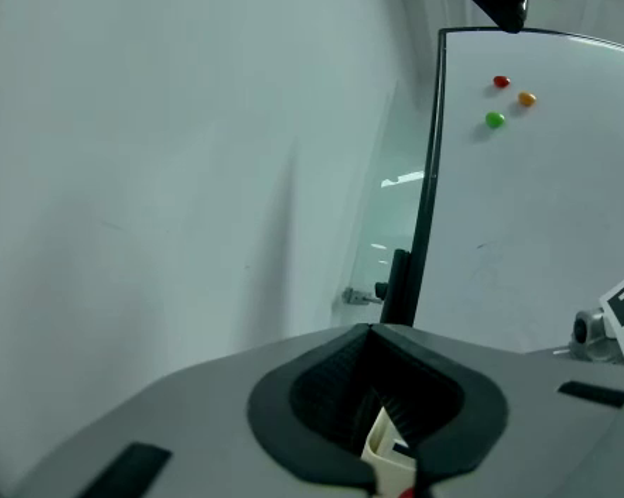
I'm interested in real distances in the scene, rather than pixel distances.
Query: Measure the straight-line distance from pixel <335, 102> to pixel <360, 249>.
Result: 25.3 inches
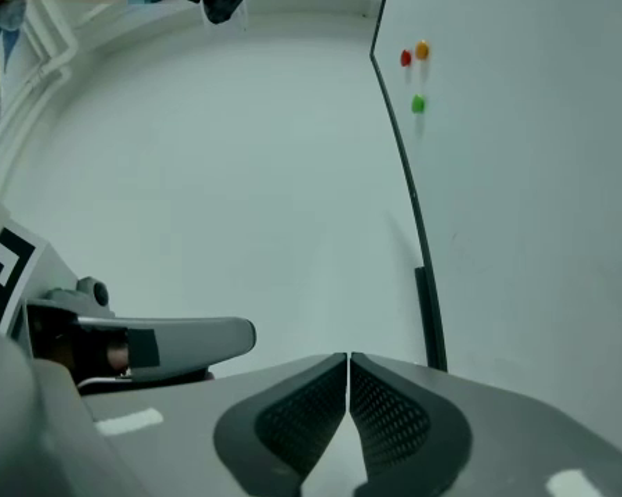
Query: Measure the straight-line distance from pixel <324, 86> to pixel <367, 82>.
Result: 10.1 inches
